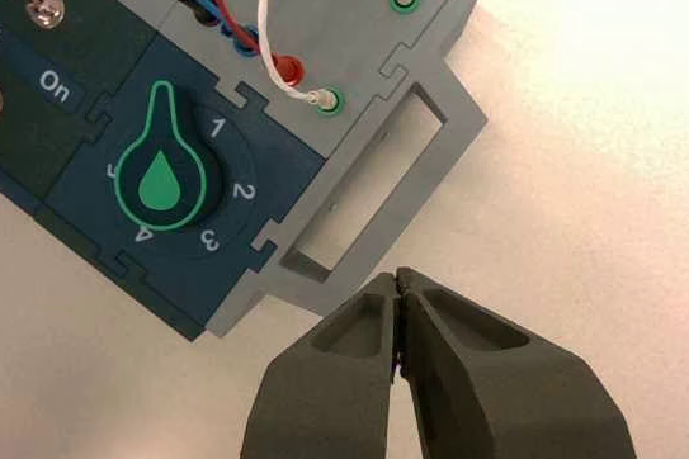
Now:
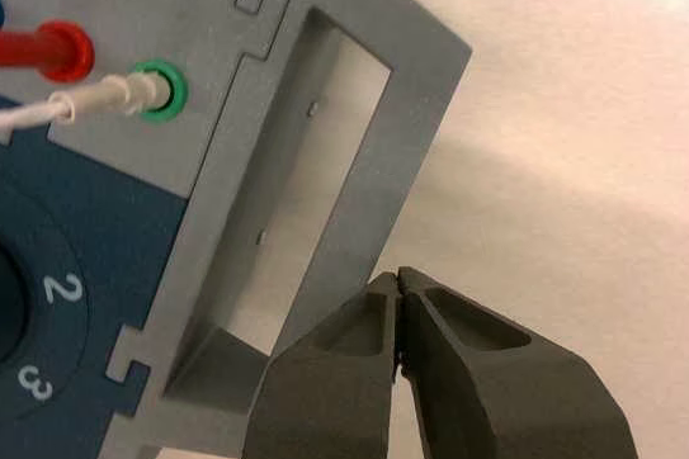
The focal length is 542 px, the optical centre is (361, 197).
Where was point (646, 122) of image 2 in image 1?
[510, 160]
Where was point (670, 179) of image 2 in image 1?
[518, 200]
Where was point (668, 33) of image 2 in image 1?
[534, 110]
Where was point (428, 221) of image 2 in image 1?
[361, 186]
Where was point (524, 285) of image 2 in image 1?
[411, 245]
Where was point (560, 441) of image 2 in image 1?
on the gripper
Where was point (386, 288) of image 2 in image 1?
on the gripper
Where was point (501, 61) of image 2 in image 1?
hidden
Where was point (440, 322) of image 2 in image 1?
on the gripper
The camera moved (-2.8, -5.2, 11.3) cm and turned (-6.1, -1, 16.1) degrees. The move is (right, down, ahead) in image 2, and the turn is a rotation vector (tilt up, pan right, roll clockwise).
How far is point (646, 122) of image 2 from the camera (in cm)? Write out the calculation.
Match in image 1: (510, 160)
Lens distortion: small
Without the rotation = (510, 160) rotated by (6.1, 1, -16.1) degrees = (498, 59)
Shift in x = 498 - 646 = -148 px
Pixels from centre = 498 - 361 = 137 px
Depth = (focal length * move right - pixels from centre * move ahead) / shift = (542 * (-2.8) - 137 * 11.3) / (-148) = (-1517.6 - 1548.1) / (-148) = -3065.7 / (-148) = 20.7 cm
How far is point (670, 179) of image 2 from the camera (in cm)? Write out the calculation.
Match in image 1: (518, 200)
Lens distortion: small
Without the rotation = (518, 200) rotated by (6.1, 1, -16.1) degrees = (516, 97)
Shift in x = 516 - 670 = -154 px
Pixels from centre = 516 - 361 = 155 px
Depth = (focal length * move right - pixels from centre * move ahead) / shift = (542 * (-2.8) - 155 * 11.3) / (-154) = (-1517.6 - 1751.5) / (-154) = -3269.1 / (-154) = 21.2 cm
